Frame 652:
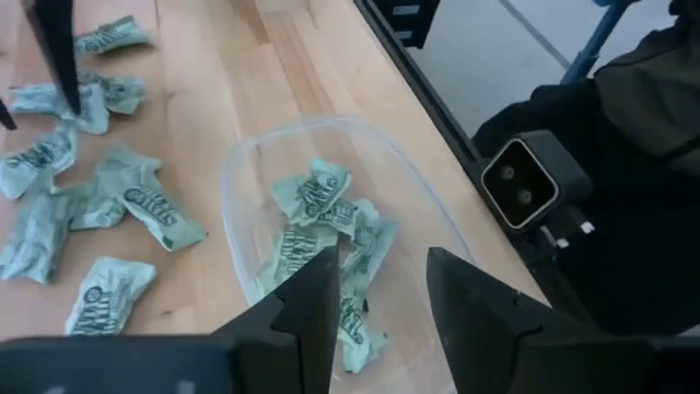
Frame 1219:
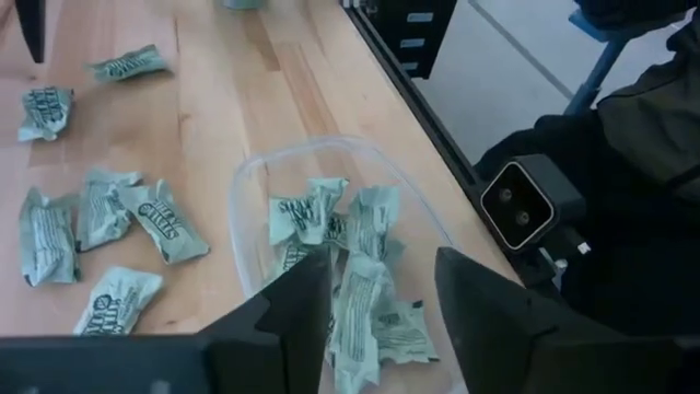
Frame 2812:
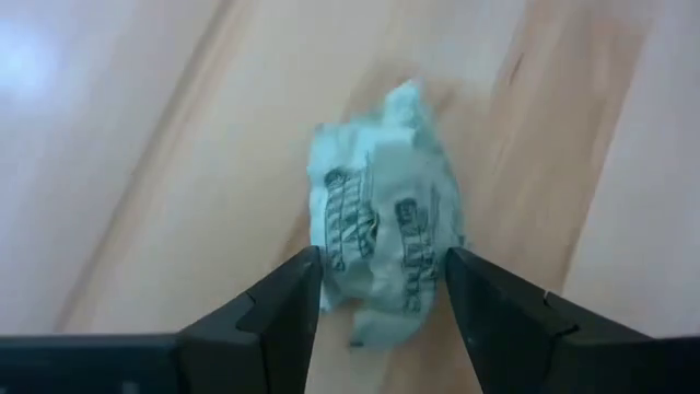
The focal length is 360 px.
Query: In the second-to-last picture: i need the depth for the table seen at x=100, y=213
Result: 19.9 cm.
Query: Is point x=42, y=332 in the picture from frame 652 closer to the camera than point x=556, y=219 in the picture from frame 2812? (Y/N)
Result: N.
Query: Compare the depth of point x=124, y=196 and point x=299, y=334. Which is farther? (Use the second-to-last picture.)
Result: Point x=124, y=196.
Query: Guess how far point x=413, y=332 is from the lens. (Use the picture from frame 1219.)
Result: 18.6 cm.
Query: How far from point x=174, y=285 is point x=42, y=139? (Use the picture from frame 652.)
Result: 11.6 cm.
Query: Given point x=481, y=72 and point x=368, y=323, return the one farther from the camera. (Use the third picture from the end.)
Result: Point x=481, y=72.
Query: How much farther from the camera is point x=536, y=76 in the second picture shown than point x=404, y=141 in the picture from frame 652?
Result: 179.2 cm.
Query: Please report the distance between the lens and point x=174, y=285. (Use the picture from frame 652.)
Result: 17.8 cm.
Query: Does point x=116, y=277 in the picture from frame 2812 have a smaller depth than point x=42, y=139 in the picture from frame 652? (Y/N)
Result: Y.
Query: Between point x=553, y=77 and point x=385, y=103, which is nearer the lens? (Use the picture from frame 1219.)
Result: Point x=385, y=103.
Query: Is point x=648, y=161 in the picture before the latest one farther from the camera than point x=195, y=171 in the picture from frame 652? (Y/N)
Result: Y.
